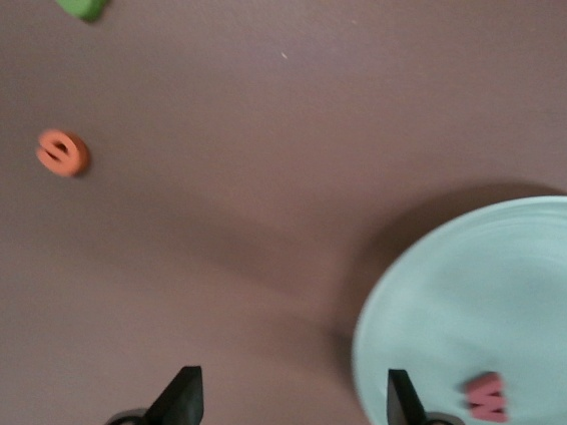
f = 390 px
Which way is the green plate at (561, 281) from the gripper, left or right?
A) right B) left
A

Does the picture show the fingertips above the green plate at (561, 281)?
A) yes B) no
B

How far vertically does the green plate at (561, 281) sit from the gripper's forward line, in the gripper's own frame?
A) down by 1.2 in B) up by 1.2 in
B

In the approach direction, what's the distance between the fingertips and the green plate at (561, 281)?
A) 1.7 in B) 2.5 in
B

